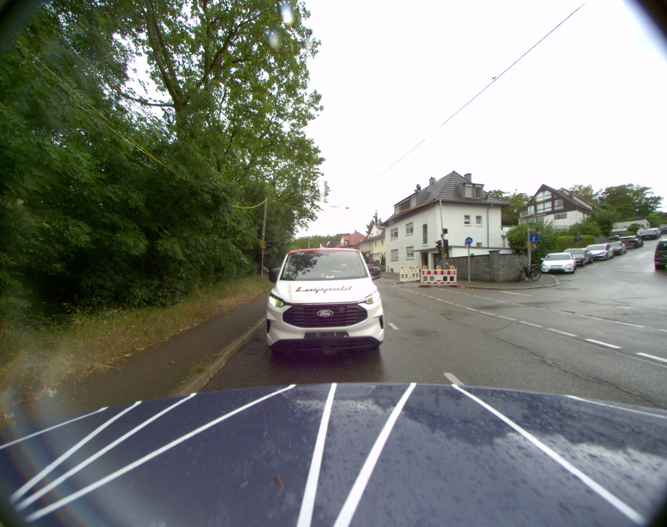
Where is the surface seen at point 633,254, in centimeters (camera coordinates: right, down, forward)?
(3186, -122, 2501)

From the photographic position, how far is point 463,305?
29.0 ft

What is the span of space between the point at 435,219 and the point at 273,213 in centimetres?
1642

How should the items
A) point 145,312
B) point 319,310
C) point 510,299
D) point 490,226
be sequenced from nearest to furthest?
point 319,310, point 145,312, point 510,299, point 490,226

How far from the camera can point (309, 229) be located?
99.5 ft

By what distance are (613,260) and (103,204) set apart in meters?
35.8

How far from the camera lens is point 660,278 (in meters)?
13.3

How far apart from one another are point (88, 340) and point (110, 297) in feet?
8.30

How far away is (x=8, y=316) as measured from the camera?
3.35 m

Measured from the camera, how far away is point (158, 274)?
7.24 metres

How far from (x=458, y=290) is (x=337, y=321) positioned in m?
12.3

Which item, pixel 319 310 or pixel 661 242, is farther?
pixel 661 242

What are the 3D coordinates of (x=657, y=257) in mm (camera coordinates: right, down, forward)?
(21820, -566, 15842)

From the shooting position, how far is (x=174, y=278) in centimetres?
705

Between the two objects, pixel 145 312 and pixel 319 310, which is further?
pixel 145 312

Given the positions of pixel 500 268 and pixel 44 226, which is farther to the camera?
pixel 500 268

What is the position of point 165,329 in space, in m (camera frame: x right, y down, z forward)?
(-3.59, 1.35, 4.98)

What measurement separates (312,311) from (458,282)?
1540 centimetres

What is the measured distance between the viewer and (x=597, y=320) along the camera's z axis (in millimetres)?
6185

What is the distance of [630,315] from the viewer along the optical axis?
6.49 meters

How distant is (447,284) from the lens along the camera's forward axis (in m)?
14.3

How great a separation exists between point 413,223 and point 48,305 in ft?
94.3

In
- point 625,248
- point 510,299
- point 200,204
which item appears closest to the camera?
point 200,204
